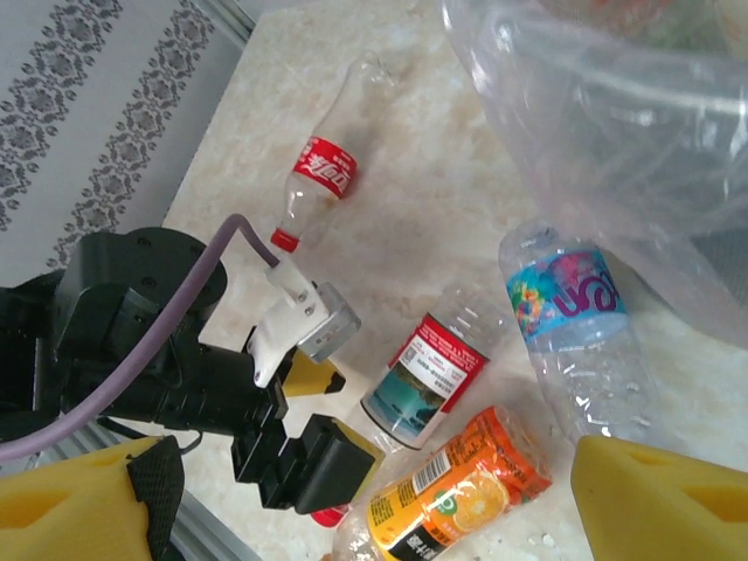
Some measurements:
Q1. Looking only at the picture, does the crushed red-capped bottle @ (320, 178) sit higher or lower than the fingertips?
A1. Higher

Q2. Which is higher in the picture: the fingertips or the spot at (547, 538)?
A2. The fingertips

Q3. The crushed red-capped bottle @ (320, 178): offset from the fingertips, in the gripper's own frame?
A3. 0.056 m left, 0.039 m down and 0.427 m forward

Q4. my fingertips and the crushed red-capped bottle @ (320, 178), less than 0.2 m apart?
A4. No

